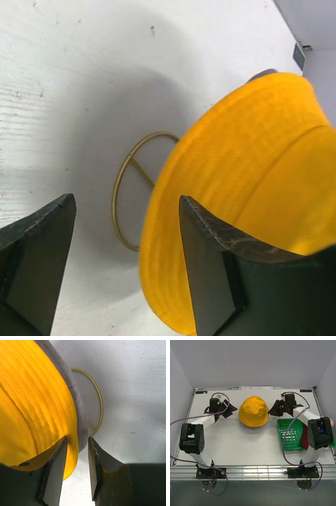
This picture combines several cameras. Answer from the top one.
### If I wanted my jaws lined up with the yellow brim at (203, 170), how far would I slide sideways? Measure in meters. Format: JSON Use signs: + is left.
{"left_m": -0.048}

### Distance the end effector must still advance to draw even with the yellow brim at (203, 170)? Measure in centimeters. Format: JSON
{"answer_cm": 2.9}

